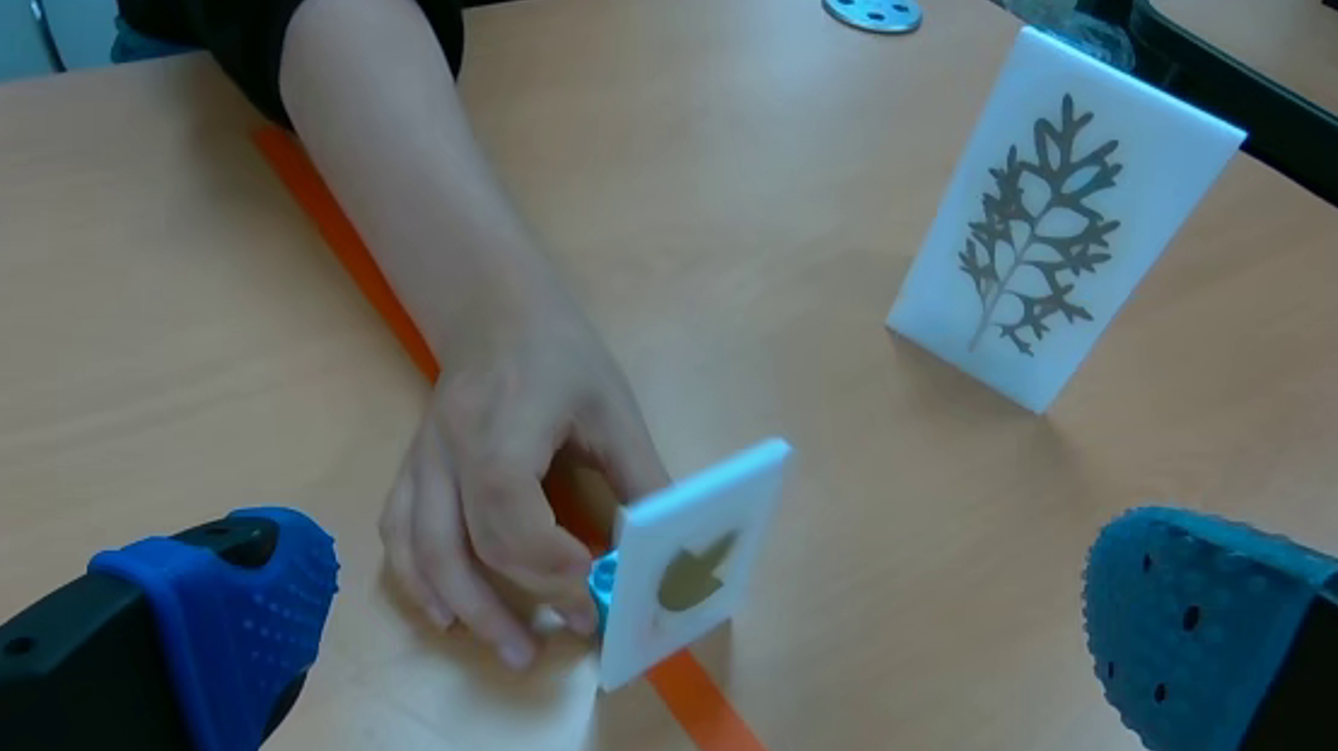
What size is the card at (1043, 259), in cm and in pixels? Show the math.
Real size ≈ 14.9 cm
Endpoints: (983, 380), (1134, 80)
Size in pixels = √((1134 - 983)² + (380 - 80)²) = 336 px
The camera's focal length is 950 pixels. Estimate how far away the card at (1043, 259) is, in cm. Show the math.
Depth = focal length × real size / size in pixels = 950 × 14.9 / 336 = 42.1 cm
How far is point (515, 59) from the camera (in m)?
0.61
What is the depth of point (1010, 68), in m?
0.38
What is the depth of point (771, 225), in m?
0.53
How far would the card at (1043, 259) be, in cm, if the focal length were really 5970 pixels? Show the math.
Depth = focal length × real size / size in pixels = 5970 × 14.9 / 336 = 264.7 cm
